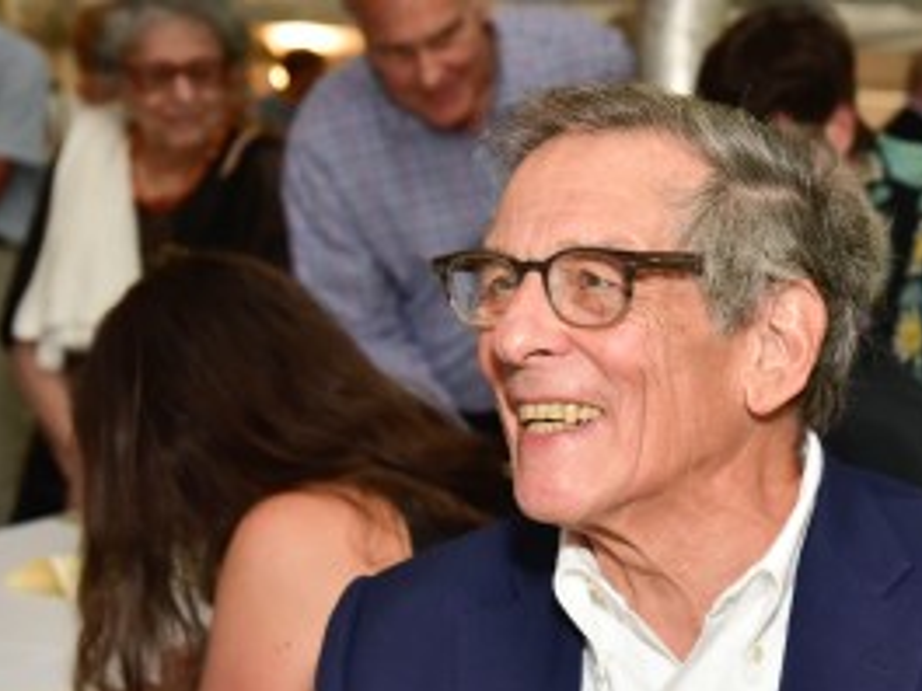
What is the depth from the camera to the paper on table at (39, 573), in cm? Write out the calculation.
Opposite edges: (8, 575), (78, 587)
Real span parallel to the image plane ≈ 12.0 cm
Apparent span = √((78 - 8)² + (587 - 575)²) = 71 px
Focal length ≈ 2130 px
Depth = focal length · real span / apparent span = 2130 · 12.0 / 71 = 360.0 cm
